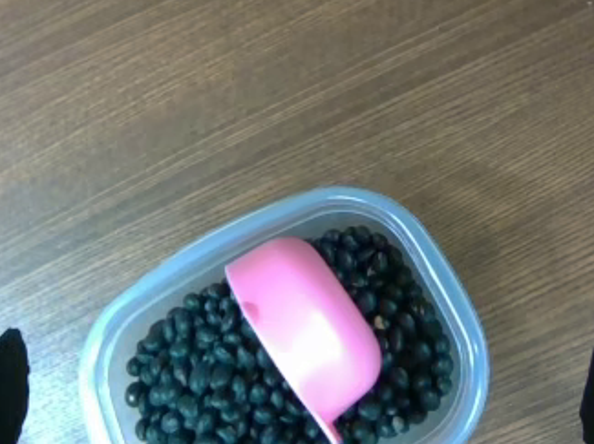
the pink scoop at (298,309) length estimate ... 70mm
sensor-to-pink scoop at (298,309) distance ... 217mm
